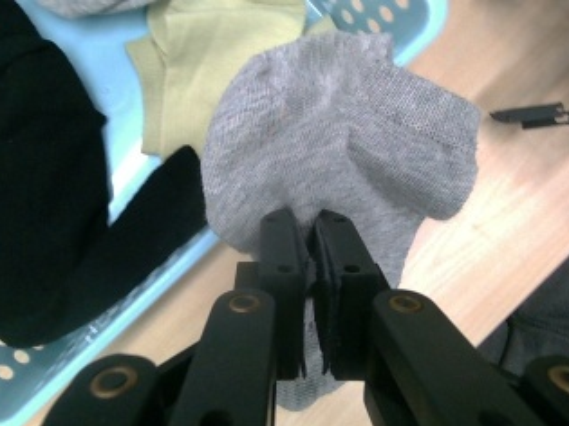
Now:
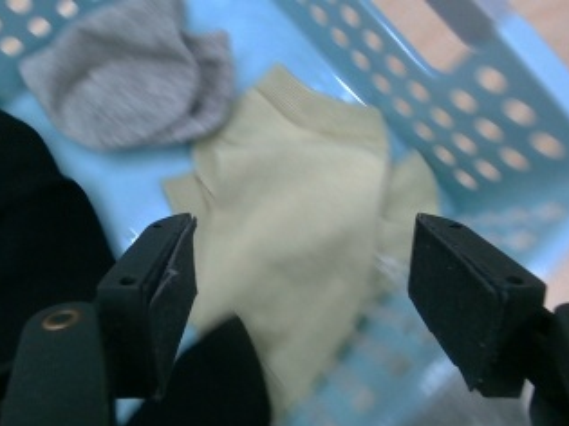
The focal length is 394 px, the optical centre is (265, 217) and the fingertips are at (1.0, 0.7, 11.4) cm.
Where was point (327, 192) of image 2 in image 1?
[255, 49]
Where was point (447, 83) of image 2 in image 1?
out of view
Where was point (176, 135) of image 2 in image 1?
[131, 3]
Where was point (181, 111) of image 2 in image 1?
out of view
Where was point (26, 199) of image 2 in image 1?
[19, 57]
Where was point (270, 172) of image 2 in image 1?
[209, 34]
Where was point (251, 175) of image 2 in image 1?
[195, 37]
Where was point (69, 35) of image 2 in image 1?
out of view
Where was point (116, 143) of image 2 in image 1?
[85, 11]
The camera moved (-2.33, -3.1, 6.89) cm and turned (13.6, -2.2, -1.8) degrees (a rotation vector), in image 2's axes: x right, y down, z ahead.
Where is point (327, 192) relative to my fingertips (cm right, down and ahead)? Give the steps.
Match in image 1: (255, 49)
Lens distortion: small
Without the rotation = (255, 49) rotated by (-13.6, 2.2, 1.8) degrees = (274, 151)
Parallax in x = 274 - 327 = -53 px
Pixels from centre = 274 - 265 = 9 px
Depth = (focal length * move right - pixels from centre * move ahead) / parallax = (394 * (-2.33) - 9 * 6.89) / (-53) = (-918.02 - 62.01) / (-53) = -980.03 / (-53) = 18.5 cm
Right of the camera = (x - centre x) * depth / focal length = (327 - 265) * 18.5 / 394 = 2.9 cm
Down from the camera = (y - centre y) * depth / focal length = (192 - 217) * 18.5 / 394 = -1.2 cm
Offset = (right, down, depth) - fingertips = (2.9, -1.2, 18.5) - (1.0, 0.7, 11.4) = (1.9, -1.9, 7.1) cm
Would the fingertips close on that exact spot? no
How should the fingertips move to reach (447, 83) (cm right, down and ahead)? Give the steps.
Match in image 1: out of view, so can't triangulate
Estimated depth ~ 15.6 cm
Right of the camera = (x - centre x) * depth / focal length = (447 - 265) * 15.6 / 394 = 7.2 cm
Down from the camera = (y - centre y) * depth / focal length = (83 - 217) * 15.6 / 394 = -5.3 cm
Offset = (right, down, depth) - fingertips = (7.2, -5.3, 15.6) - (1.0, 0.7, 11.4) = (6.2, -6.0, 4.2) cm
Would the fingertips close on that exact spot? no
